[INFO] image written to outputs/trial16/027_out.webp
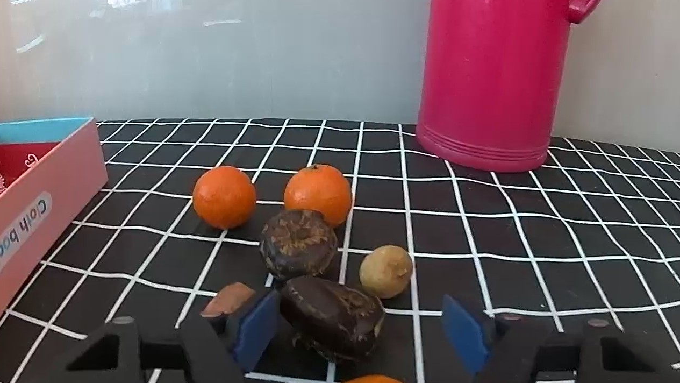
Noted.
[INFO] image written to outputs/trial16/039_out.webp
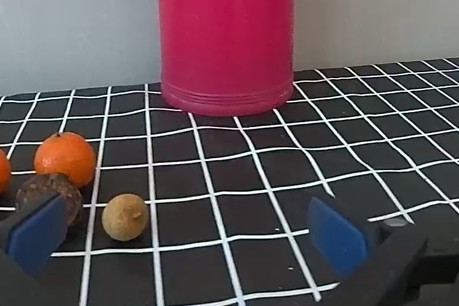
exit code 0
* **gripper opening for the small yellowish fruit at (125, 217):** 26 mm
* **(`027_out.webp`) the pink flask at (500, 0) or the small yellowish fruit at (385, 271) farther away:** The pink flask
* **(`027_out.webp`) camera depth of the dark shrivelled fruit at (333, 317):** 151 mm
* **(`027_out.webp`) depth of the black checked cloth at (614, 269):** 222 mm
